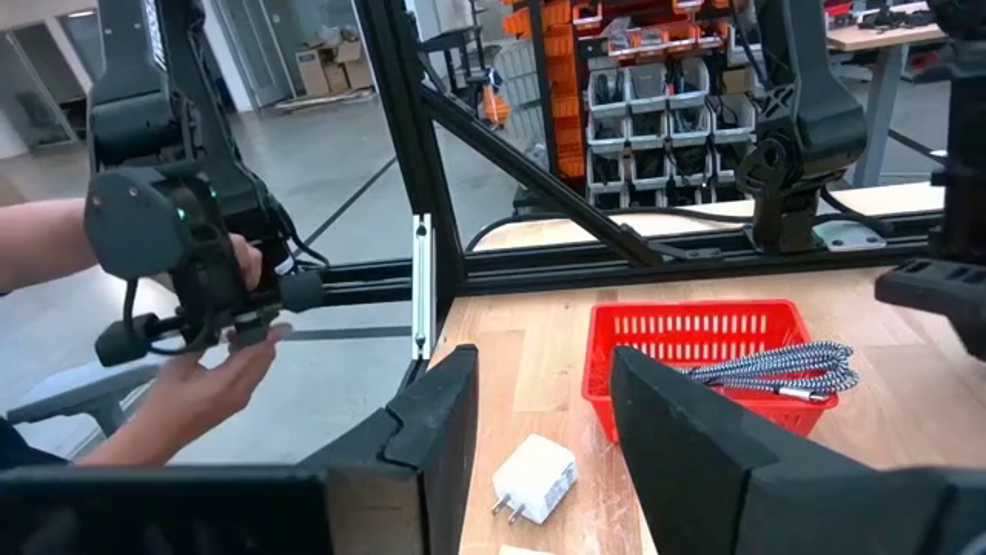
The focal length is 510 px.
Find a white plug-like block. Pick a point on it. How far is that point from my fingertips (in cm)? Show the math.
Where the fingertips would meet: at (543, 366), depth ~ 10.9 cm
White plug-like block: at (530, 474), depth ~ 32.6 cm
Forward = object depth - fingertip depth = 32.6 - 10.9 = 21.7 cm
Right of the fingertips ~ 1.3 cm
Down from the fingertips ~ 10.7 cm
Total distance = sqrt(forward**2 + right**2 + down**2) = sqrt(21.7**2 + 1.3**2 + 10.7**2) = 24.2 cm
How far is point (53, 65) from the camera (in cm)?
478.0
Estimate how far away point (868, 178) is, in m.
2.24
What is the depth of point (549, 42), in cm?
219.5
